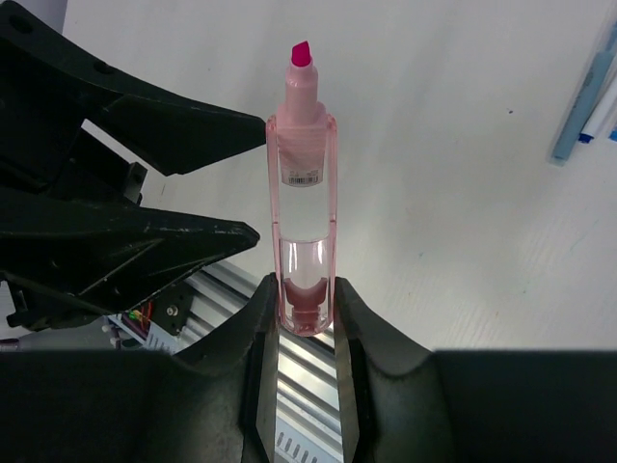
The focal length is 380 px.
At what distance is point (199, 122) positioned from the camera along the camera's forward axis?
18.3 centimetres

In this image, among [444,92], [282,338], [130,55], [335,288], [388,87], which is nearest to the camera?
[282,338]

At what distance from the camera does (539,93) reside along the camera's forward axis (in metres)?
0.289

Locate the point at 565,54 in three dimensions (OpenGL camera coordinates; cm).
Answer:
(19.0, 13.6, -28.0)

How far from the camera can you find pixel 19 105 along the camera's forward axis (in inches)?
6.27

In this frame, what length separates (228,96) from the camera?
42.5 centimetres

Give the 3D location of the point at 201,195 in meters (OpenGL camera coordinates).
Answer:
(-0.133, 0.048, -0.452)

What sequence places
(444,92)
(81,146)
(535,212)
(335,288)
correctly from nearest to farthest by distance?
(335,288)
(81,146)
(535,212)
(444,92)

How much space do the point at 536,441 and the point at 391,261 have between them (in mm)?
326

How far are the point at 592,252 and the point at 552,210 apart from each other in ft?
0.134

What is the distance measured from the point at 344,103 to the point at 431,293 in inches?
7.69

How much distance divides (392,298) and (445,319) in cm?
5.0

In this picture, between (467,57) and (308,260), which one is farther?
(467,57)

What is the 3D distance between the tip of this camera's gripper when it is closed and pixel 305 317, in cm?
1.4

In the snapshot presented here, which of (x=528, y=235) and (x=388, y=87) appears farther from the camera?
(x=388, y=87)

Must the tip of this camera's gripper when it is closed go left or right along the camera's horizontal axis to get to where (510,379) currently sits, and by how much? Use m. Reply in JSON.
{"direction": "right", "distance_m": 0.019}

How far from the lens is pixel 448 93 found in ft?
1.047

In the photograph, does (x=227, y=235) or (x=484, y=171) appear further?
(x=484, y=171)

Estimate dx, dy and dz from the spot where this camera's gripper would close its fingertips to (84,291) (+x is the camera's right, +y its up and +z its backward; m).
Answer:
(-0.097, -0.005, -0.013)

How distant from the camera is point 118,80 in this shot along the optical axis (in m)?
0.172

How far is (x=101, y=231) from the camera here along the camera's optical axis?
139 millimetres

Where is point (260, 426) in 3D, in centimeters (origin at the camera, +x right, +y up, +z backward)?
(-0.8, -3.0, -6.0)

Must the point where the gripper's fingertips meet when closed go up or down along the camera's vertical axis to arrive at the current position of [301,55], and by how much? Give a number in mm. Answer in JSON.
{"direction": "up", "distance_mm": 74}

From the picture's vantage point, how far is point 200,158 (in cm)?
20.6

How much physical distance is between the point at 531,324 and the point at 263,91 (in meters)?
0.337

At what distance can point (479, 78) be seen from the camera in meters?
0.308

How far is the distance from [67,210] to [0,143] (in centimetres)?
4.7
